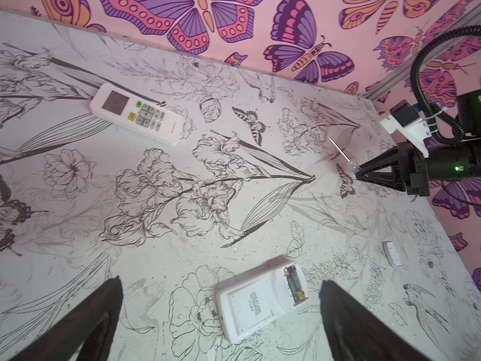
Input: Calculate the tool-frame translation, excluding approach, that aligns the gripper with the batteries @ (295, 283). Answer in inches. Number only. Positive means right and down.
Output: (4.6, 7.4)
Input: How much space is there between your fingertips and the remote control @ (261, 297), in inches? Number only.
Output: 8.6
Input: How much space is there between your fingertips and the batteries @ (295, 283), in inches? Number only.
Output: 10.4
